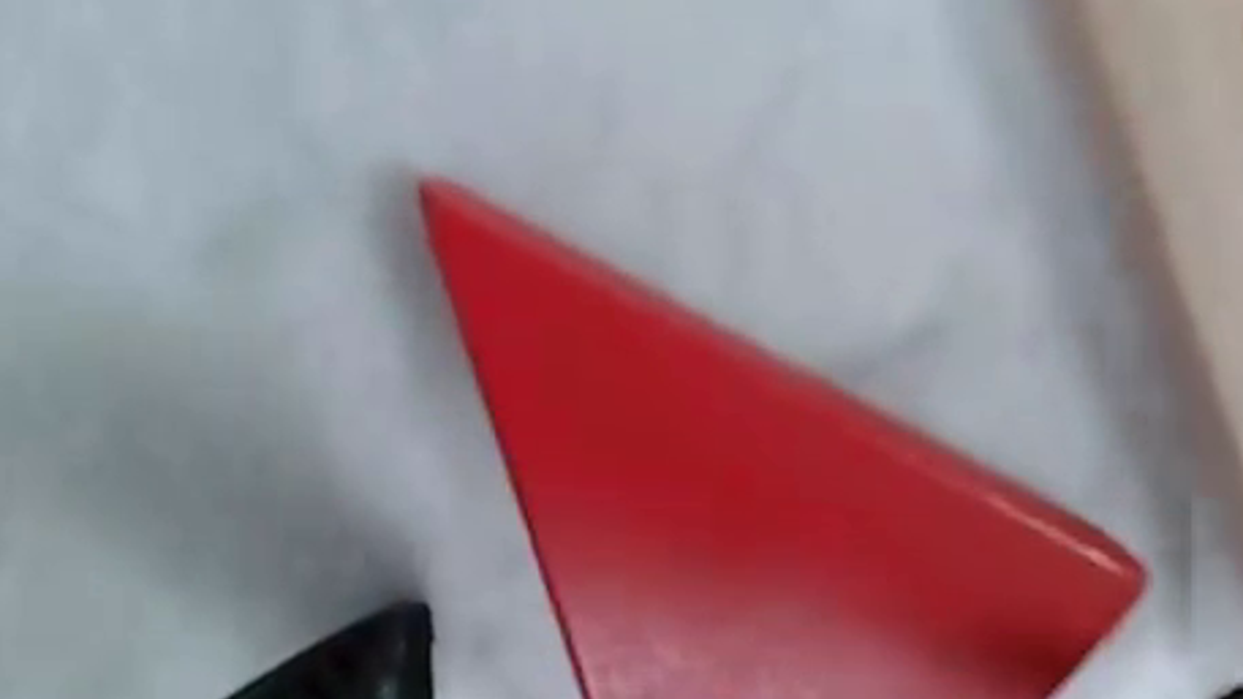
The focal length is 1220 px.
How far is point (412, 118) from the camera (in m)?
0.103
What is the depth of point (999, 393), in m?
0.112
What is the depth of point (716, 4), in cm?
9.8
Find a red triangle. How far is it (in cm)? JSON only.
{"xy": [779, 591], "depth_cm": 11.6}
